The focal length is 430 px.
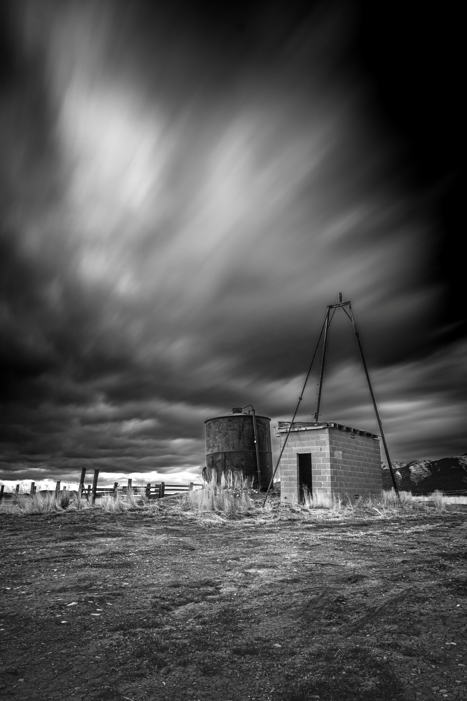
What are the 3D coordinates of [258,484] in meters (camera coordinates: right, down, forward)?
(1.29, 7.00, 22.27)

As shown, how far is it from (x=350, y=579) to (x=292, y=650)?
8.07ft

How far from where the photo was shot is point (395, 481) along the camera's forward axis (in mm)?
18953

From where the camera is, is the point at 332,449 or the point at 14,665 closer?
the point at 14,665

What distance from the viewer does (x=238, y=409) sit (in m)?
23.8

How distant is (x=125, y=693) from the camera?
2.77 metres

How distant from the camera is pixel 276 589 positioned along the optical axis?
5246 millimetres

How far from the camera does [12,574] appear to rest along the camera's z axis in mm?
6270

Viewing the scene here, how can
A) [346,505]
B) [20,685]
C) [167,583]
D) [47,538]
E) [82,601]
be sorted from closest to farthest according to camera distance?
[20,685] < [82,601] < [167,583] < [47,538] < [346,505]

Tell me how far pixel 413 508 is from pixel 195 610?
1397 cm

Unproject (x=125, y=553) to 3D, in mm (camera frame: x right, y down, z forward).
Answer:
(-1995, 3734, 7871)

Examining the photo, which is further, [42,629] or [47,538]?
[47,538]

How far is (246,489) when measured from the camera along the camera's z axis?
1966 cm

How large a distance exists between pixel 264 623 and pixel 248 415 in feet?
63.5

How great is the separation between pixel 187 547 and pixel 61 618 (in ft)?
14.7

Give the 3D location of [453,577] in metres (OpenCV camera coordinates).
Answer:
(2.82, 2.91, 5.46)

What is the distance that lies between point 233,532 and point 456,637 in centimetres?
750

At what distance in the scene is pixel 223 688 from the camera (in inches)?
112

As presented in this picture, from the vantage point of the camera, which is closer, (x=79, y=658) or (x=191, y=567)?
(x=79, y=658)

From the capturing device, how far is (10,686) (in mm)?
2840

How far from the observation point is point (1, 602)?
489 centimetres

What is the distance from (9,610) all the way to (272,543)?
5.34 meters

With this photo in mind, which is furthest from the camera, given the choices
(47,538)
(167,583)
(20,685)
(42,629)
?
(47,538)
